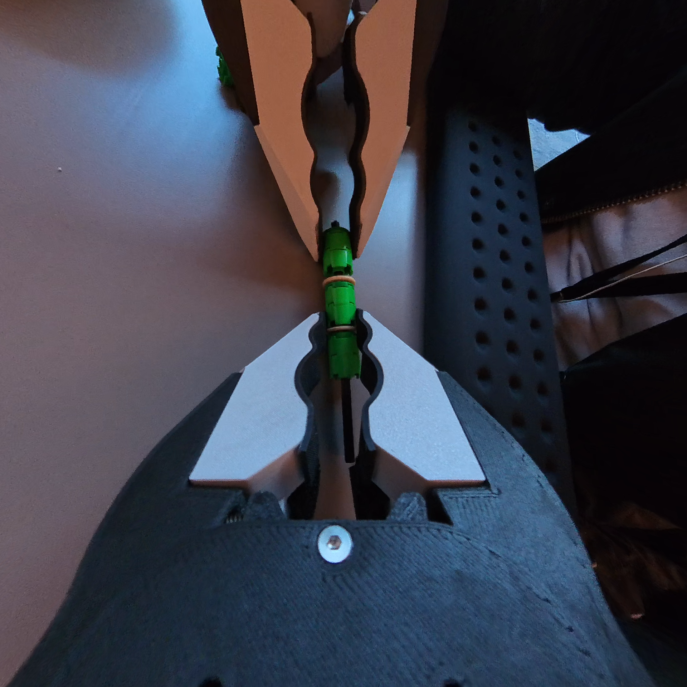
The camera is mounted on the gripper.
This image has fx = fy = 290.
Tell me: the spot at (30, 329) or the spot at (405, 230), which is nearer the camera?

the spot at (30, 329)

Tell me the distance from the viewpoint to the spot at (23, 9). Give it in centimeters. Roughly is fine.

14 centimeters

What is the distance between the camera and the spot at (617, 135), in centimeters? Roughly is fine.

23 centimeters

Of the spot at (645, 309) and the spot at (192, 534), which sits deeper in the scene?

the spot at (645, 309)

